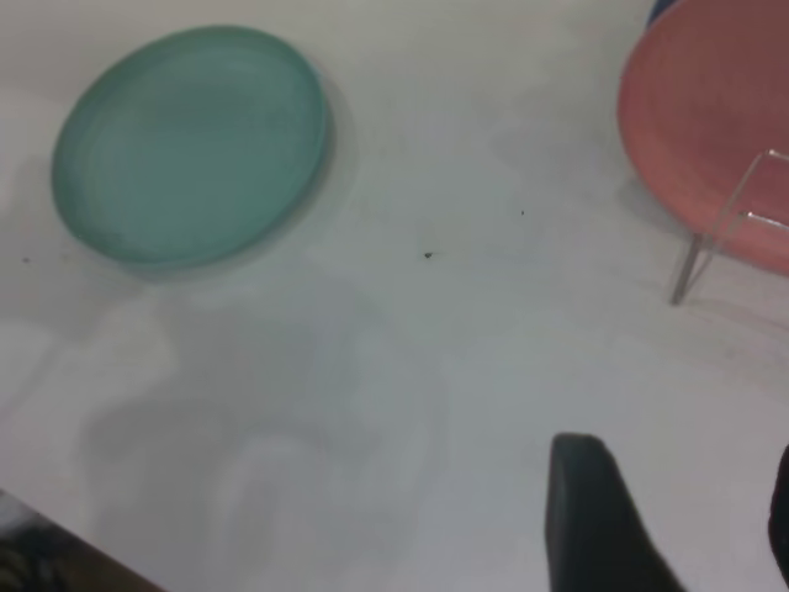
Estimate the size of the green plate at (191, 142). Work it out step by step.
Physical size ≈ 20.2 cm
Edges: (70, 230), (311, 69)
Size in the image = √((311 - 70)² + (230 - 69)²) = 290 px
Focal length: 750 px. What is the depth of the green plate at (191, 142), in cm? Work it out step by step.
Depth = focal length × physical size / size in the image = 750 × 20.2 / 290 = 52.2 cm
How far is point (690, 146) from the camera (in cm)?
41.4
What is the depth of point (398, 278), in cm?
46.9
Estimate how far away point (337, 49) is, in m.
0.56
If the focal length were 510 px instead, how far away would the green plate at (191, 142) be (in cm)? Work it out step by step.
Depth = focal length × physical size / size in the image = 510 × 20.2 / 290 = 35.5 cm
